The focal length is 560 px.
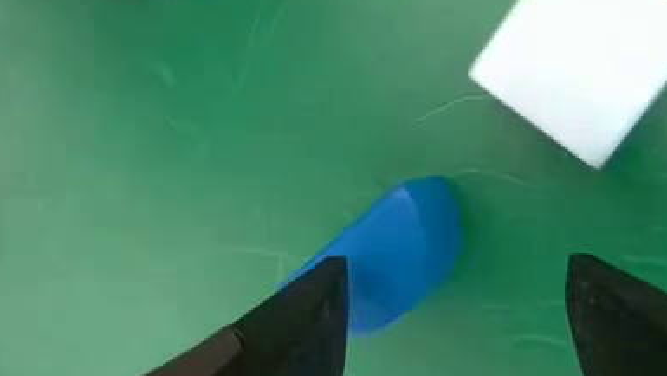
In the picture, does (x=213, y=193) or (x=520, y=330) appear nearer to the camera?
(x=520, y=330)

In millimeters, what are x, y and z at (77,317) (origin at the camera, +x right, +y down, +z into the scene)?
(-84, 43, 198)

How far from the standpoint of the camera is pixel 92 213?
0.191 meters

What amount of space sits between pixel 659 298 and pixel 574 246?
0.043m

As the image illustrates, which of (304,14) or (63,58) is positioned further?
(63,58)

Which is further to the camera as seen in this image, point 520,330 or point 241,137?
point 241,137

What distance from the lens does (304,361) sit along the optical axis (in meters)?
0.075

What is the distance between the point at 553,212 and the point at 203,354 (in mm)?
86

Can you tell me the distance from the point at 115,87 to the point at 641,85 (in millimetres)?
152

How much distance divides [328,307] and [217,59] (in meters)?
0.100

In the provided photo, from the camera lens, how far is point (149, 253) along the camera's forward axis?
18.1cm

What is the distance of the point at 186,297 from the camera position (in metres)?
0.175

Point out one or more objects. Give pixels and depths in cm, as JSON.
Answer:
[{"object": "mint cube", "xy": [589, 45], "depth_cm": 9.1}, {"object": "rounded blue block", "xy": [388, 252], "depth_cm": 12.0}]

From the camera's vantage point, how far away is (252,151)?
0.160 m

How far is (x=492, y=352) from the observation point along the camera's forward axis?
131 millimetres

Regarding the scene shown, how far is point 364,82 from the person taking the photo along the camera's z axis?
0.469ft

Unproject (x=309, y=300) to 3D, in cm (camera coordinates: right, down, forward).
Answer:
(-0.3, 1.7, 8.4)

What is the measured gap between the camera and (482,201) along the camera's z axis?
0.428ft
